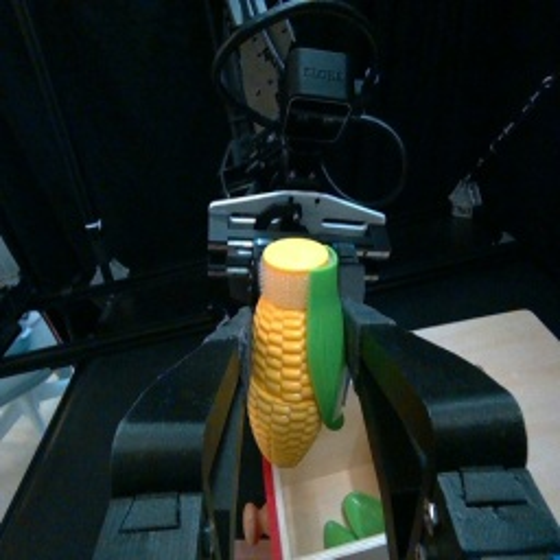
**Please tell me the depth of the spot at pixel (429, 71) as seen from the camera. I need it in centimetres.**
around 63.3 cm

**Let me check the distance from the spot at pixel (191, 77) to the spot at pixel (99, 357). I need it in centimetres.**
around 39.2 cm

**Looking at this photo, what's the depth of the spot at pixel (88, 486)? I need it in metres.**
around 0.392 m

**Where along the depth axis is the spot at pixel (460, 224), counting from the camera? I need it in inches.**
around 26.6 in

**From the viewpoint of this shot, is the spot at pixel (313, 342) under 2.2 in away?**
no

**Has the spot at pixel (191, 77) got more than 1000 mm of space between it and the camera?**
no

